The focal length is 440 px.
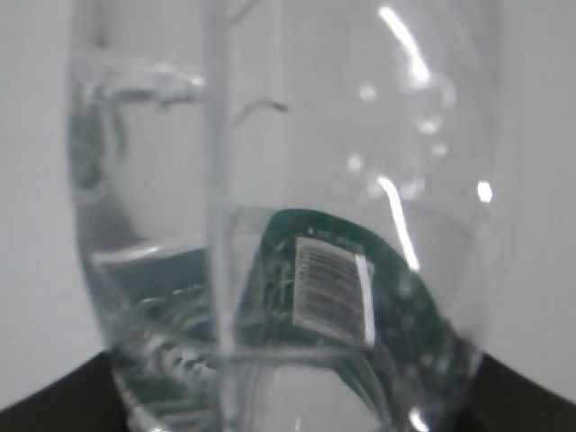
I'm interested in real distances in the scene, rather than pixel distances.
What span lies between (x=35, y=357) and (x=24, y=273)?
62 millimetres

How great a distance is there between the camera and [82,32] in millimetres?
331

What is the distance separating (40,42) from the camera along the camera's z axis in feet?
1.00

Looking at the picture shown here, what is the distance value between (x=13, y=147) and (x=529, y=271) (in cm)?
34.5

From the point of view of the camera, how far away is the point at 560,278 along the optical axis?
0.28m

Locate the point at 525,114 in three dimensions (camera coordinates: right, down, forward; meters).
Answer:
(0.161, -0.058, 0.304)

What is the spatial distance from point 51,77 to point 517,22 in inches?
12.99

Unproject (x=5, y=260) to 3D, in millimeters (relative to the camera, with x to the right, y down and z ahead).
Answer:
(-179, 38, 281)

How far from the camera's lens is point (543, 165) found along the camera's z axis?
0.968 feet

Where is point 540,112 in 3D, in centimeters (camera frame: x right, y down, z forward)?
(16.7, -5.9, 29.8)

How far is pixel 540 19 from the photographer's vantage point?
0.986ft

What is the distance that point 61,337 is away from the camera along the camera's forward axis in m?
0.32

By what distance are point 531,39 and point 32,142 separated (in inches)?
13.61

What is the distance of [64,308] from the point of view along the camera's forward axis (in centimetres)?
32.6

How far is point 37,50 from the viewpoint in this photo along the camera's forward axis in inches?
11.93

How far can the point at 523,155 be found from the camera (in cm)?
30.4

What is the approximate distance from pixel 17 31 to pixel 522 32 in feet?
1.10

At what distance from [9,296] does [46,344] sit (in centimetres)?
5.2
